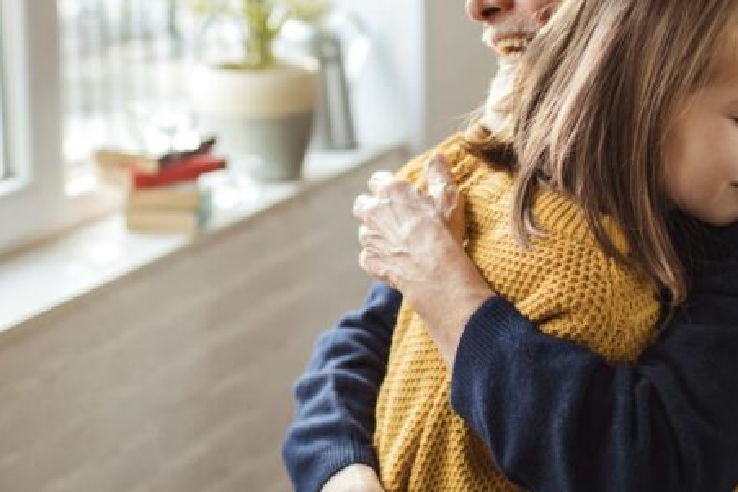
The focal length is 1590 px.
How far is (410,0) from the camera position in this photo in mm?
2956

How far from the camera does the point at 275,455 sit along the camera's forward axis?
2.74 m

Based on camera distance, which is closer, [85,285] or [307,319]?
[85,285]

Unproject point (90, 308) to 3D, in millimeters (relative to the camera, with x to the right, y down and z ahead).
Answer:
(-373, 82, 2182)

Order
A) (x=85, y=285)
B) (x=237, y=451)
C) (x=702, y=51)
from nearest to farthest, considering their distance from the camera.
(x=702, y=51), (x=85, y=285), (x=237, y=451)

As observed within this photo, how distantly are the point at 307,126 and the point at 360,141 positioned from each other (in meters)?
0.38

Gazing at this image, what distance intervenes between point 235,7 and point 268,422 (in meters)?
0.69

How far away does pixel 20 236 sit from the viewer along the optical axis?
2.35 m

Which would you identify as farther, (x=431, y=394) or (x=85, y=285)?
(x=85, y=285)

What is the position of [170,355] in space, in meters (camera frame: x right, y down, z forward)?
(-0.29, 0.16, 2.39)

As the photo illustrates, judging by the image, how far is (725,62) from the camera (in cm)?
120

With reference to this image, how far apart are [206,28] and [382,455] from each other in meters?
1.40

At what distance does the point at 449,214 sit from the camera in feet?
4.64

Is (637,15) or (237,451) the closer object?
(637,15)

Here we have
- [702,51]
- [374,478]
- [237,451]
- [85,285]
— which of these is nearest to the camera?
[702,51]

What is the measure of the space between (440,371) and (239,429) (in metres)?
1.25

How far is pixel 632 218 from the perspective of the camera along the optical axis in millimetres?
1255

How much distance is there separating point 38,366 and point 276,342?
68 centimetres

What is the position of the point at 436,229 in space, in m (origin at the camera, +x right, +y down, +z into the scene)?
(0.06, -0.01, 1.39)

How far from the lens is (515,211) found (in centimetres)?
134

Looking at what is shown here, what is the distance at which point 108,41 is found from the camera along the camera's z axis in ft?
8.74

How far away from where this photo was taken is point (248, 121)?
2610 mm

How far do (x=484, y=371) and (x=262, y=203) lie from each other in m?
1.37
